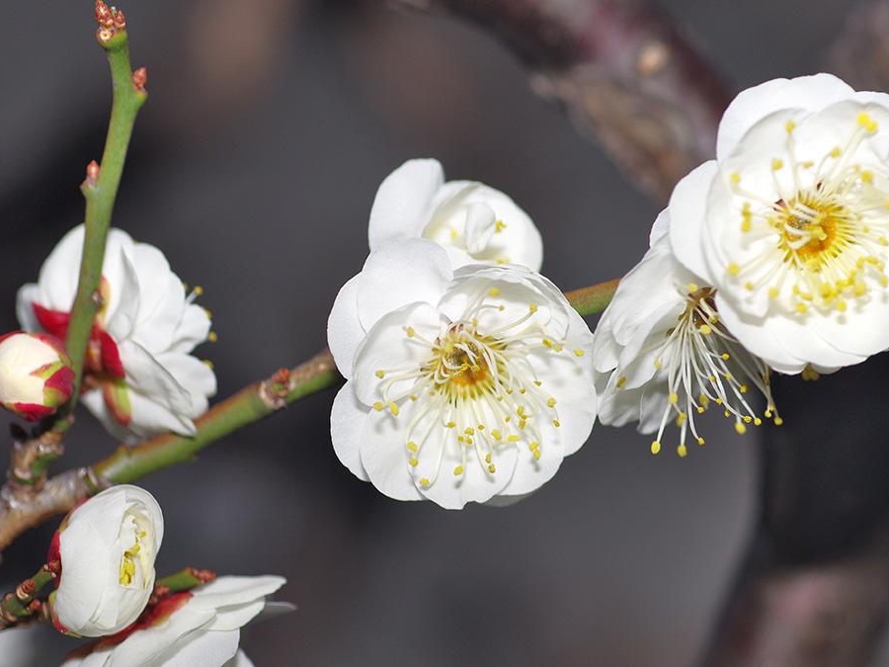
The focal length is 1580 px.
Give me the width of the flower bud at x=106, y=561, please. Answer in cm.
0.9 centimeters
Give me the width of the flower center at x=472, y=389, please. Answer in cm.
1.7 centimeters
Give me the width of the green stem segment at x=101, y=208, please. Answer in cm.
0.2 centimeters
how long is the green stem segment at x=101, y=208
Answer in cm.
3.6 centimeters
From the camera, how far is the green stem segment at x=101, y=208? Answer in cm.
14.2 centimeters
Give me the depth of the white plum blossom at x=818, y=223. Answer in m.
0.138 meters
